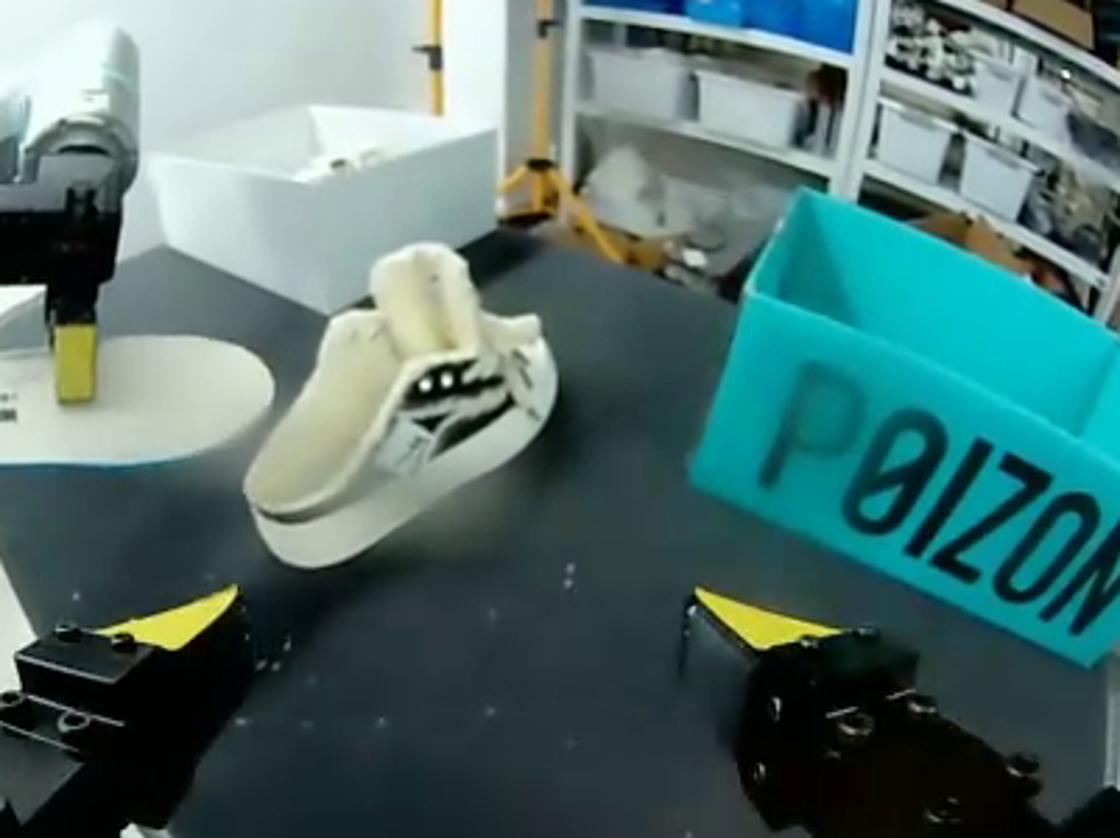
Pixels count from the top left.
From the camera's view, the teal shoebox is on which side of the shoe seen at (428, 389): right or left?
right

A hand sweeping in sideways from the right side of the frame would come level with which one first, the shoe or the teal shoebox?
the teal shoebox

